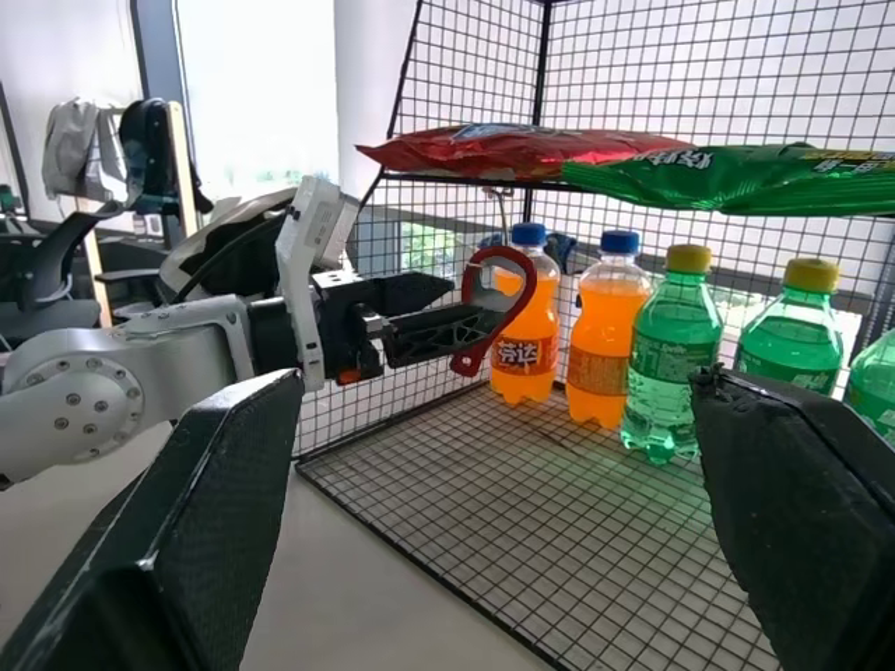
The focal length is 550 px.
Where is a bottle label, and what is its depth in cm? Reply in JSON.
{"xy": [518, 357], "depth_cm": 48.4}
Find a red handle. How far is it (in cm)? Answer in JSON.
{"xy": [464, 362], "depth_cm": 37.6}
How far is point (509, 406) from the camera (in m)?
0.50
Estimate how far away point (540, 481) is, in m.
0.39
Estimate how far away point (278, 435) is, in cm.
9.1
